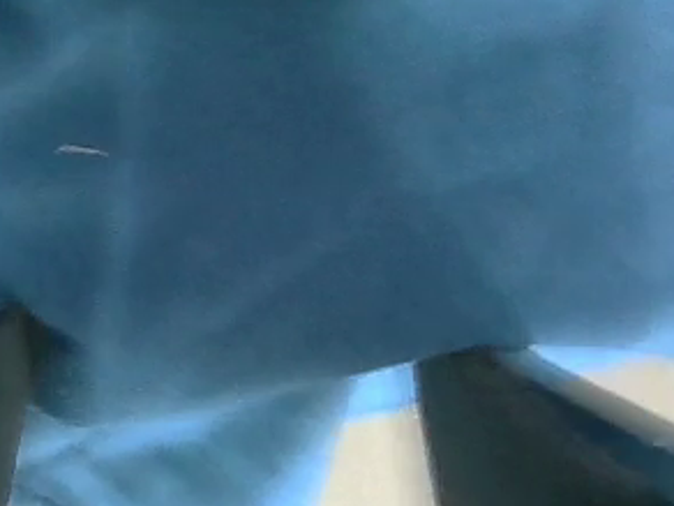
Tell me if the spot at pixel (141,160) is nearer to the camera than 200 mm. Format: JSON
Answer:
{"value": true}
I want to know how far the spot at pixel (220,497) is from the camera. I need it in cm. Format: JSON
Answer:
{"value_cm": 16.4}
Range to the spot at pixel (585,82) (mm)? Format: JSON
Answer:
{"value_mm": 132}
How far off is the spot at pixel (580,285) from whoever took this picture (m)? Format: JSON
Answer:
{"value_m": 0.145}
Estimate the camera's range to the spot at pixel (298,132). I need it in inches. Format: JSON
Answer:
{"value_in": 5.1}
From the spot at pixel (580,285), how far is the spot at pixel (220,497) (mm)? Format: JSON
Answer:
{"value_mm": 73}
